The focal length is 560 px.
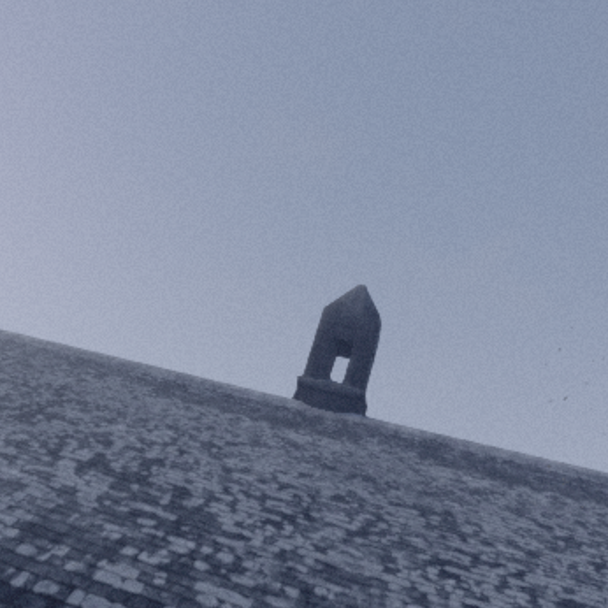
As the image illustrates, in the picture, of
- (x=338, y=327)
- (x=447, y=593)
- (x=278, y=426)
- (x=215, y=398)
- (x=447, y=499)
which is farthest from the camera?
(x=338, y=327)

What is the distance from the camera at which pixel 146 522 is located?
925cm

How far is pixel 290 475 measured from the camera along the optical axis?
11654 millimetres

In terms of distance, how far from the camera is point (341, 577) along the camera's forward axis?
873cm

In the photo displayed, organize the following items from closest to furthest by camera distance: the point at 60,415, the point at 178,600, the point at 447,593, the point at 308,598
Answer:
the point at 178,600, the point at 308,598, the point at 447,593, the point at 60,415

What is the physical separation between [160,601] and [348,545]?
3.54 m

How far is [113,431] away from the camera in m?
12.3

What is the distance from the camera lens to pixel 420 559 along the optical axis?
373 inches

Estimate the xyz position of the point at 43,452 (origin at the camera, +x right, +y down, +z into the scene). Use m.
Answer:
(-5.37, 3.11, 10.90)

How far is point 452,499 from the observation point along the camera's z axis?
11.7 m

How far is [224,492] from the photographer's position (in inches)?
416

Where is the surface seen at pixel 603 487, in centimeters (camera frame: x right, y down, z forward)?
(687, 434, 1292)

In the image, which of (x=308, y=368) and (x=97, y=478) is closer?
(x=97, y=478)

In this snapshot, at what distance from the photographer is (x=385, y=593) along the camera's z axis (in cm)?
851

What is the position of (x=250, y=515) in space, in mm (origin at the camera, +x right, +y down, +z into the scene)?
(-1010, 4009, 9971)

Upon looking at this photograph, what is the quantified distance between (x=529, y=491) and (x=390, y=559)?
4.72 m

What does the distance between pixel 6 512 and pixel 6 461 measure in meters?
1.68

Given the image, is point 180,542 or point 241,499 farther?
point 241,499

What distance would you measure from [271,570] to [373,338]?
8.26 meters

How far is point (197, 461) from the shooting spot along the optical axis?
1158cm

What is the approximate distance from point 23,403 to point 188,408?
3.96 m

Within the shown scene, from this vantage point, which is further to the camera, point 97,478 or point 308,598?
point 97,478

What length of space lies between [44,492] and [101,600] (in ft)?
9.65
